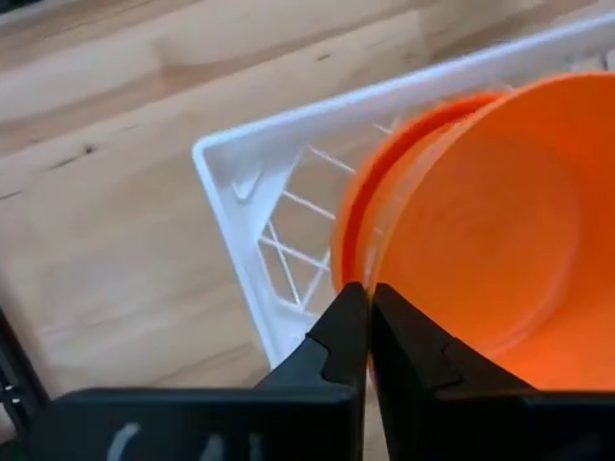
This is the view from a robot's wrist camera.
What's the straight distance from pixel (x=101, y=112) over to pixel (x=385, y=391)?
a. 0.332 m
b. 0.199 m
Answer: a. 0.332 m
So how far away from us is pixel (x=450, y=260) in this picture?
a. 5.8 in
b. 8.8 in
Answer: a. 5.8 in
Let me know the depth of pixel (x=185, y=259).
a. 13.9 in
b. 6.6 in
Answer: a. 13.9 in
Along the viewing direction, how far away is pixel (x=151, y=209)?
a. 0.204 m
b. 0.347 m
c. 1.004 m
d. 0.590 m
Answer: b. 0.347 m
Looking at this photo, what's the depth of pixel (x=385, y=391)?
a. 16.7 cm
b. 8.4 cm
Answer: b. 8.4 cm
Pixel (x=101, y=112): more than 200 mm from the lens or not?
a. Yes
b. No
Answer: a. Yes
